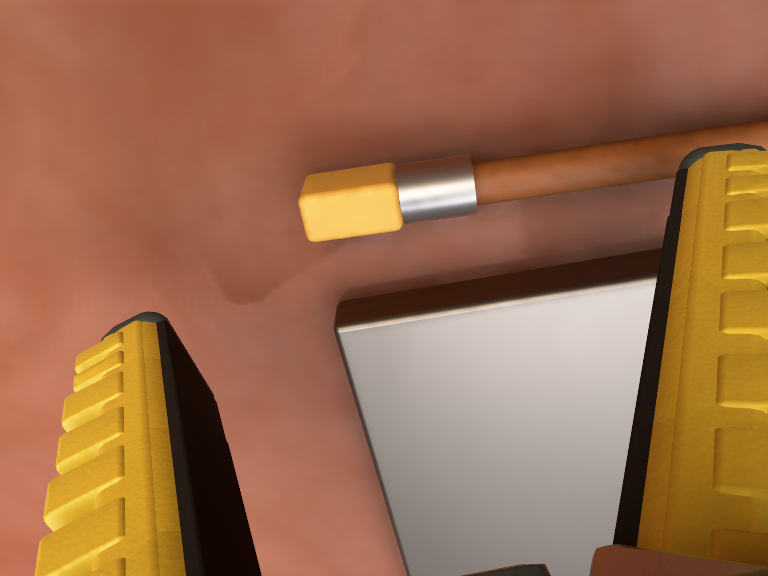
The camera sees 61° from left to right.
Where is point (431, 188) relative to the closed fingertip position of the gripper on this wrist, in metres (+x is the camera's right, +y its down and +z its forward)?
(0.003, -0.023, 0.006)

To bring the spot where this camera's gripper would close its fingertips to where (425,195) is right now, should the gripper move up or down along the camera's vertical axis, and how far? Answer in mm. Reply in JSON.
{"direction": "up", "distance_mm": 22}

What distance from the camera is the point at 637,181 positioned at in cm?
14.8

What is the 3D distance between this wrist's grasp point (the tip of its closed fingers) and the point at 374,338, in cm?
3.3

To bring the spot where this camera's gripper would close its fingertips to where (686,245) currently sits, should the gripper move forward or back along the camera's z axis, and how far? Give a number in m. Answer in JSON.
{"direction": "back", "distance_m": 0.042}

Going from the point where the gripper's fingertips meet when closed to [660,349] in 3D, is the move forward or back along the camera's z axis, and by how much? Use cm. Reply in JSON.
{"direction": "back", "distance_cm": 5.7}

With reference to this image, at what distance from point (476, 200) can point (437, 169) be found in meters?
0.012

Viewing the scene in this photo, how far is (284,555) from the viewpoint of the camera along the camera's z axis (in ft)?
0.777

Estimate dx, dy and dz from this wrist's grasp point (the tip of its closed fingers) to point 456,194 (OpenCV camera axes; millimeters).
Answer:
(9, -22, 6)

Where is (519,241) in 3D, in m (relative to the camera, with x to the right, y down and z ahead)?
(0.035, -0.012, 0.169)

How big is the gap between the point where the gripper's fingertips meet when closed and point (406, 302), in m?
0.031

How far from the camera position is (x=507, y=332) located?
167 mm

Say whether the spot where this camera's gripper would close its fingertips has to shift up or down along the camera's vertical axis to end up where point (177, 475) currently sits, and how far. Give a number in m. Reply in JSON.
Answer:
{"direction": "down", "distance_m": 0.026}

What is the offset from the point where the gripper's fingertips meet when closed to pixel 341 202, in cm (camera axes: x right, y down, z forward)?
(-1.7, -2.0, 0.6)

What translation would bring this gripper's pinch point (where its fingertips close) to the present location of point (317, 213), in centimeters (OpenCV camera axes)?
(-2.3, -1.8, 0.8)

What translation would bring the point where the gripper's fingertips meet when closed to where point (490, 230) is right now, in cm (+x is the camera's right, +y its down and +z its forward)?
(2.0, -1.6, 2.8)

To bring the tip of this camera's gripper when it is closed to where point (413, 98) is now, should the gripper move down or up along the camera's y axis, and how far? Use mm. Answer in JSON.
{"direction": "up", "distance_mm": 45}

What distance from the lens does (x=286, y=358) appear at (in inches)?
7.50

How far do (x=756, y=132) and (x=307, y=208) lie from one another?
9.9 centimetres

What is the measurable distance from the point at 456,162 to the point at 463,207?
0.40 inches
